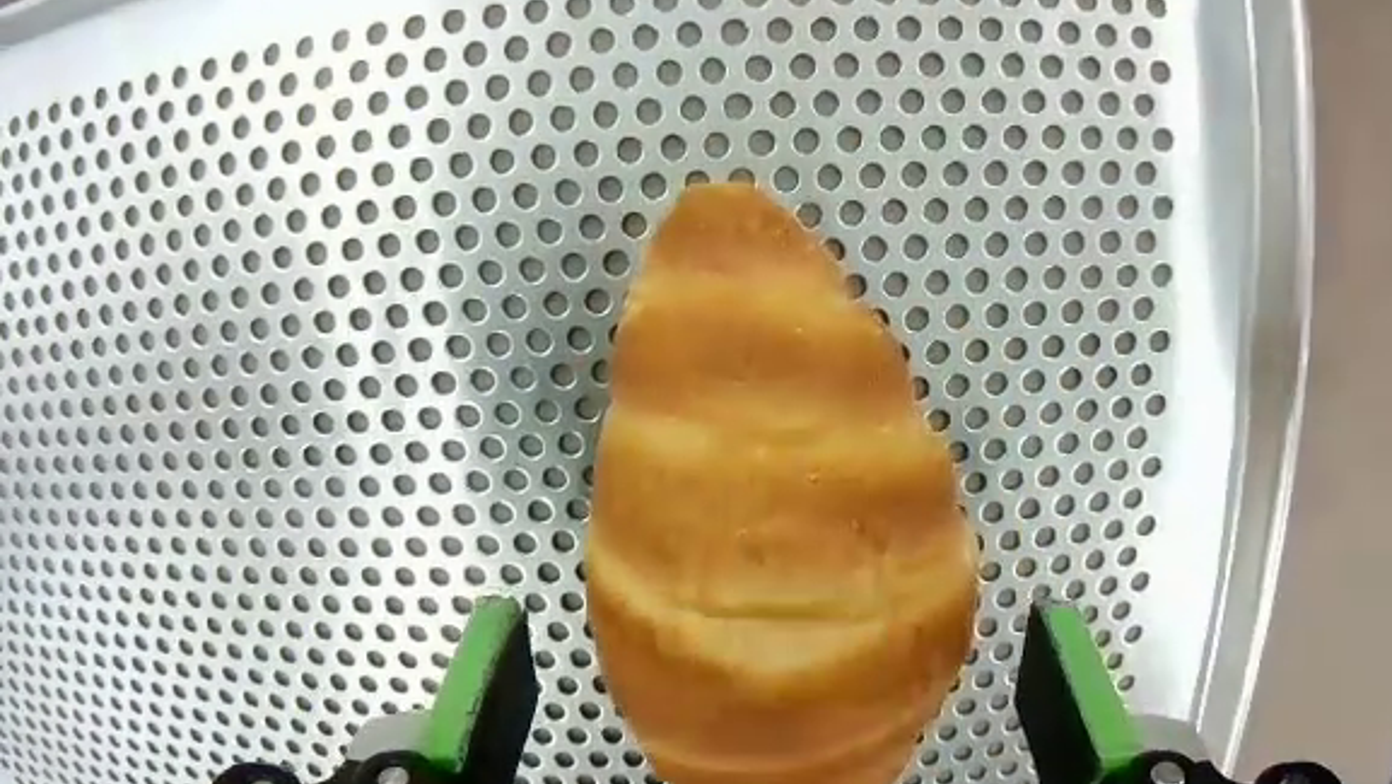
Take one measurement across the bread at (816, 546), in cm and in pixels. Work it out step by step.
True size: about 6.4 cm
Opposite edges: (592, 521), (973, 564)
Apparent size = sqrt((973 - 592)^2 + (564 - 521)^2) = 383 px
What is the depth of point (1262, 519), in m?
0.179
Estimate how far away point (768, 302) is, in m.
0.133
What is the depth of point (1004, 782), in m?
0.196
